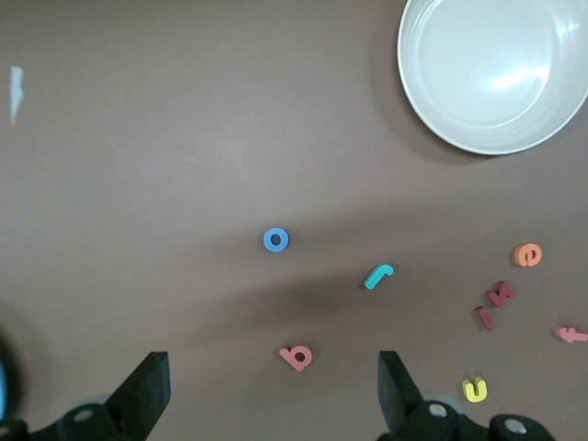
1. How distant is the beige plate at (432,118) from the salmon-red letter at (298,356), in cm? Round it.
Approximately 28 centimeters.
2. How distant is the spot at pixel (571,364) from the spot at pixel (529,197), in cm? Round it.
Approximately 20 centimeters.
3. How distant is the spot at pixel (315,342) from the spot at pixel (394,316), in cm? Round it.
Approximately 9 centimeters.
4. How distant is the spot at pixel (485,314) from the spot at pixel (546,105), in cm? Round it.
Approximately 22 centimeters.
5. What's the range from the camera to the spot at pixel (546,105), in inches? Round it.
Approximately 14 inches.
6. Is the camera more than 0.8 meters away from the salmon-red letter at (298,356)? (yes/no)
No.
